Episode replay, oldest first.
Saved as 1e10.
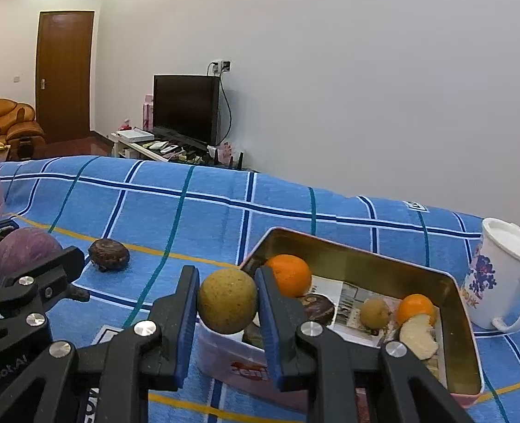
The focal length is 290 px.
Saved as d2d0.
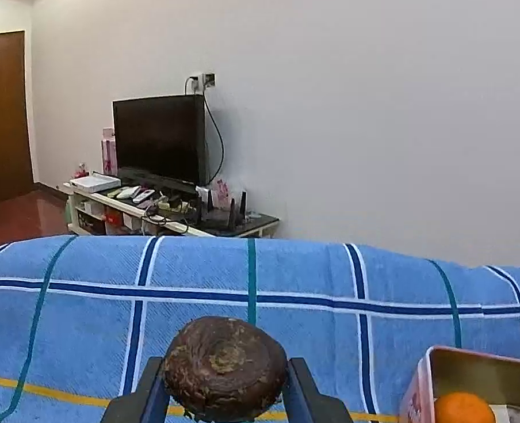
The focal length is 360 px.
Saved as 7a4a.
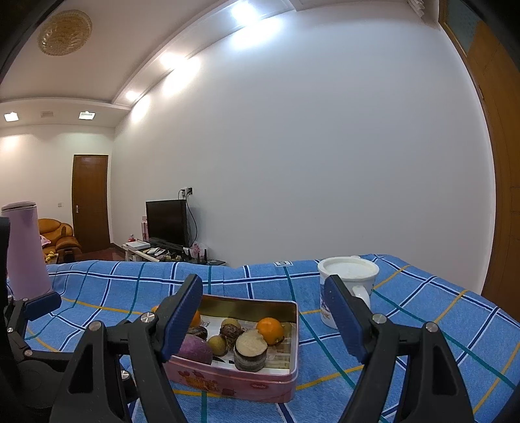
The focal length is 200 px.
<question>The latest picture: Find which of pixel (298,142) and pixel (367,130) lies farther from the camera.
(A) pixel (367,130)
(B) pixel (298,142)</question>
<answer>B</answer>
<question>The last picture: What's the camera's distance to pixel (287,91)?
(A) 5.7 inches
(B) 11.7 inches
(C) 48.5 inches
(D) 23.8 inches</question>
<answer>C</answer>
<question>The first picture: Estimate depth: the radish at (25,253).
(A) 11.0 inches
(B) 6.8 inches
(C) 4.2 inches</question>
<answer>C</answer>
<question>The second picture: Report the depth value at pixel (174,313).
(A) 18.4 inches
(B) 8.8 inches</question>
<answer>B</answer>
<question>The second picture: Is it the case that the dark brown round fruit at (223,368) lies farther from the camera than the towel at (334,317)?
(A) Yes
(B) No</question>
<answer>B</answer>
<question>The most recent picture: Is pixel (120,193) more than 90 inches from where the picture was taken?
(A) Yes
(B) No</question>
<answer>A</answer>
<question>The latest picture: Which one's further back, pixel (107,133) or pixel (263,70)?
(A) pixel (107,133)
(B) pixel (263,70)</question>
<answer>A</answer>
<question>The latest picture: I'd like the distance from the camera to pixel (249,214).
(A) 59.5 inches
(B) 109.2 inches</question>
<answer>A</answer>
